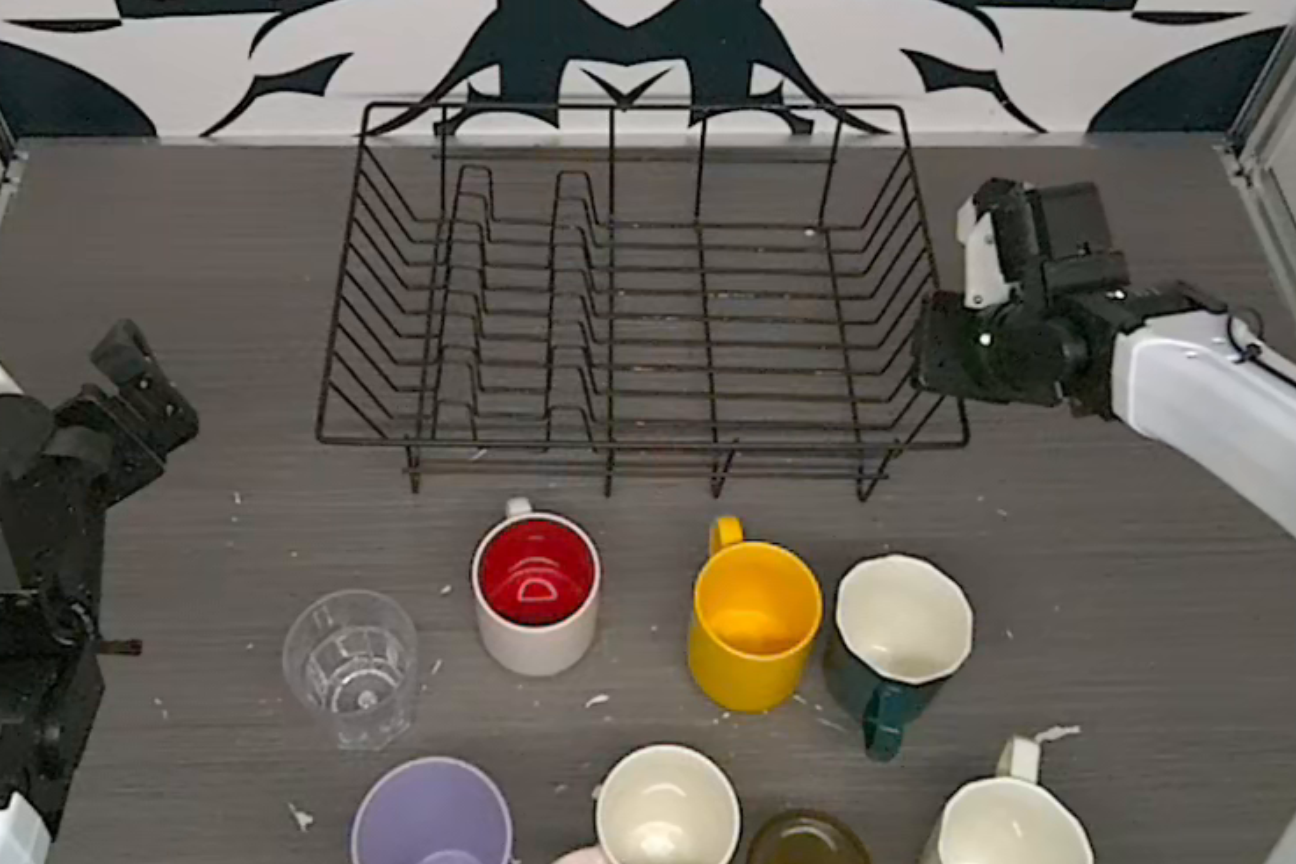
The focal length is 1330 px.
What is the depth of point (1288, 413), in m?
0.58
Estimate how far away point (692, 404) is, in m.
1.04
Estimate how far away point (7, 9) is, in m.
1.17
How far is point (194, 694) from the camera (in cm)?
90.8
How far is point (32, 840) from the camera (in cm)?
52.7
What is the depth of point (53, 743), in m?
0.54
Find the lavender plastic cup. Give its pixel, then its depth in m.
(432, 852), 0.834 m
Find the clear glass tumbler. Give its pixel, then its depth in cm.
(350, 662), 91.0 cm
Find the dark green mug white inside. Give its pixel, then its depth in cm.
(907, 619), 85.4 cm
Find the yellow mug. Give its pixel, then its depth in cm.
(756, 613), 91.4 cm
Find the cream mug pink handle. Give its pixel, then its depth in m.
(666, 819), 0.838 m
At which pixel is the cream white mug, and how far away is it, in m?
(1010, 861), 0.832 m
